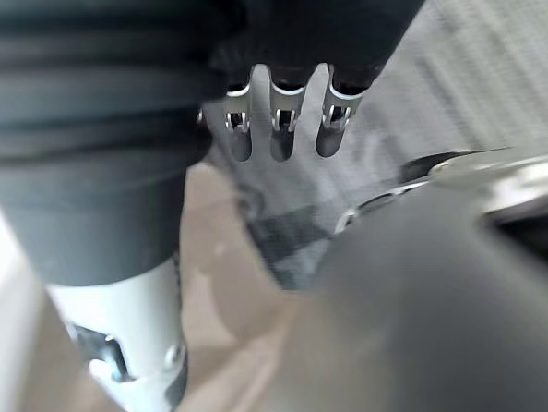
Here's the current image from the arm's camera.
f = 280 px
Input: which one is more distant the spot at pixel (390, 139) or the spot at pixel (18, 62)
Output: the spot at pixel (390, 139)
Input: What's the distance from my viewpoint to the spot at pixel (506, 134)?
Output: approximately 23.1 in
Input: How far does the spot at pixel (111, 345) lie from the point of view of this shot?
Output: approximately 2.6 in
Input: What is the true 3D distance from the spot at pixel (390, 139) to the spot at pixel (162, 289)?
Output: approximately 25.3 in
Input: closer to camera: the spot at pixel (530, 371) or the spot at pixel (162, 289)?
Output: the spot at pixel (162, 289)
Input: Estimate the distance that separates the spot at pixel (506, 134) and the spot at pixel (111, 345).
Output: approximately 29.4 in
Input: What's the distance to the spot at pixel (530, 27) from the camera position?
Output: approximately 23.2 in
